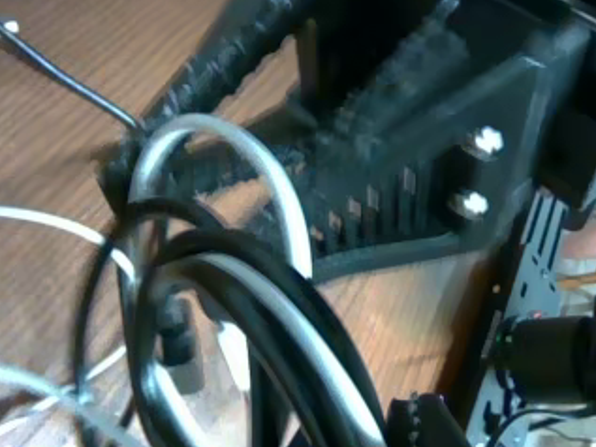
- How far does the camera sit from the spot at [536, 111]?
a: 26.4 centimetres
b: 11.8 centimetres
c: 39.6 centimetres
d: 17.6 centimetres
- b
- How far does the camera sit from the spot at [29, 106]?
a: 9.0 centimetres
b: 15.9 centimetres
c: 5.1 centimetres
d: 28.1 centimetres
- d
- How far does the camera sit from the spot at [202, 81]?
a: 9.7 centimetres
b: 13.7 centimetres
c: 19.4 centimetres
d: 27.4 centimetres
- b
